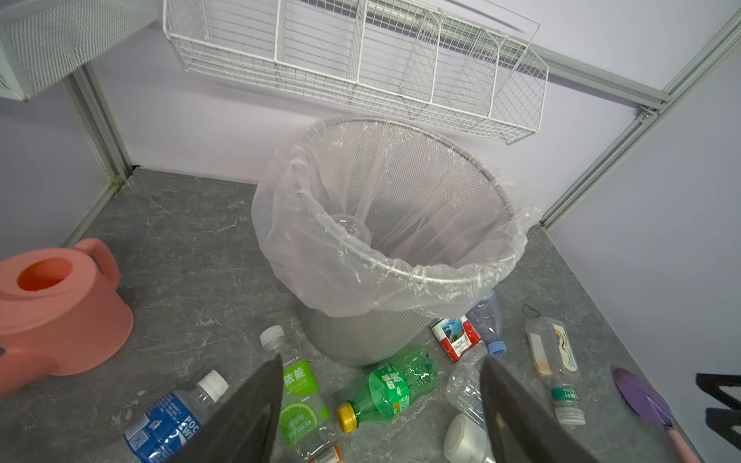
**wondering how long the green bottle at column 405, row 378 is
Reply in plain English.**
It's about 0.158 metres long.

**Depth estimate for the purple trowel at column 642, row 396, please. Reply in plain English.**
It's roughly 0.511 metres from the lens.

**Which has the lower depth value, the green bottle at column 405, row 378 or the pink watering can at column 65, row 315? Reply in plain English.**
The closer one is the pink watering can.

